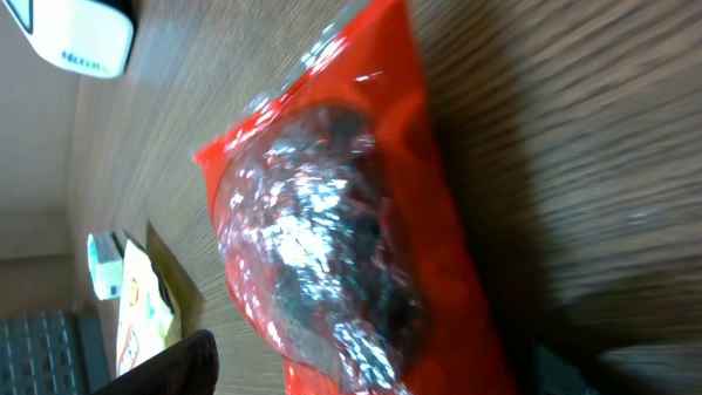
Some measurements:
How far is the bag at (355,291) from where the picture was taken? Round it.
Its depth is about 3 in.

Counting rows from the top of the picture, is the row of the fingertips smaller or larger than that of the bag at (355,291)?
The row number is larger for the fingertips.

